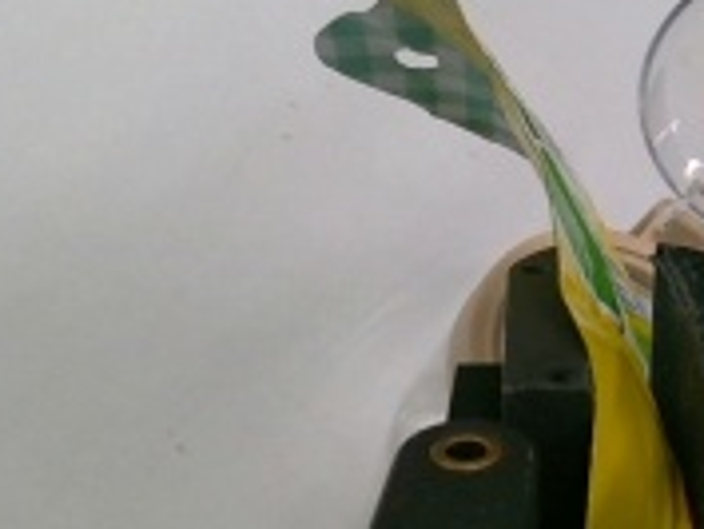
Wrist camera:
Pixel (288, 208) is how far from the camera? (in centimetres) 32 cm
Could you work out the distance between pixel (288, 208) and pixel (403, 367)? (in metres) 0.07 m
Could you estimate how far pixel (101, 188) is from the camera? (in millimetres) 314 mm
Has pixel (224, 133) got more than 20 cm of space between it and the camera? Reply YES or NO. YES
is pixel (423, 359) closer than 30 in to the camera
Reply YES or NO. YES
